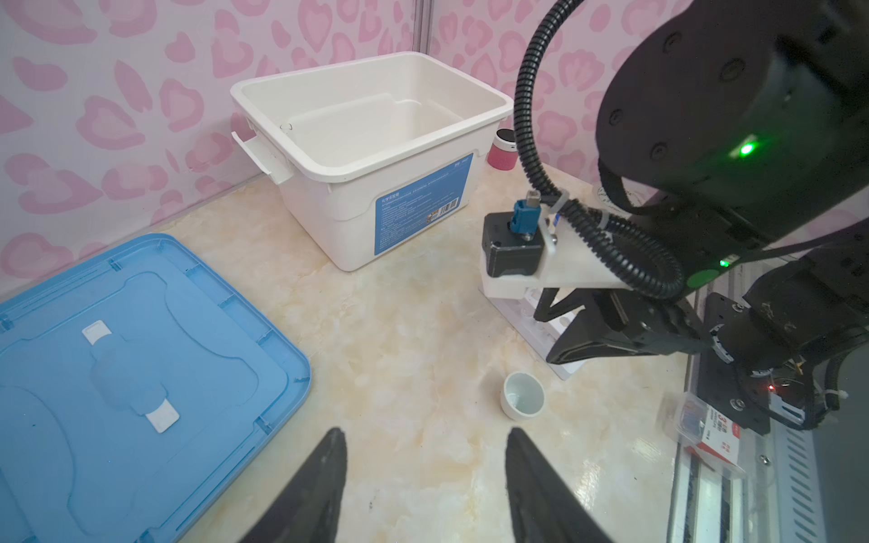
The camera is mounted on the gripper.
| end effector tip to the blue lid at [152, 378] distance | 36.5 cm |
